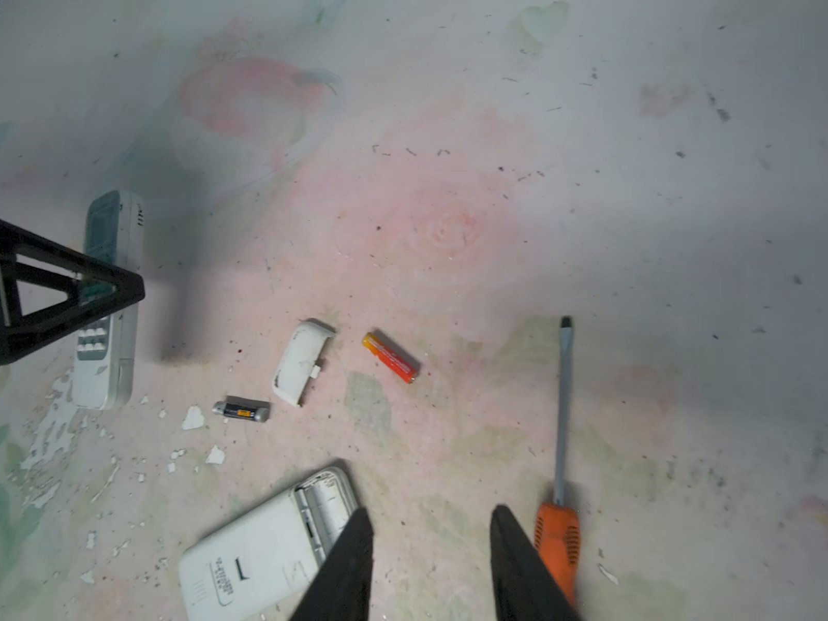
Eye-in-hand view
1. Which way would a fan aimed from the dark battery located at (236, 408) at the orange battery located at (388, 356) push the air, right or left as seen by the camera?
Right.
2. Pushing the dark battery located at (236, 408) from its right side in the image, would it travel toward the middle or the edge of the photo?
The edge.
